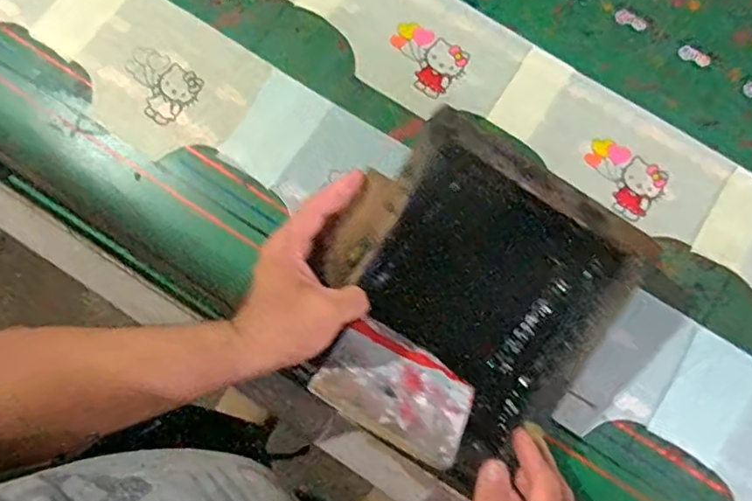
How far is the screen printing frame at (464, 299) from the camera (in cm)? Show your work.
Edge pixels: (543, 165), (365, 427)
True size ≈ 27.3 cm
Size in the image = sqrt((543 - 365)^2 + (427 - 165)^2) = 317 px
Focal length ≈ 580 px
Depth = focal length * true size / size in the image = 580 * 27.3 / 317 = 49.9 cm
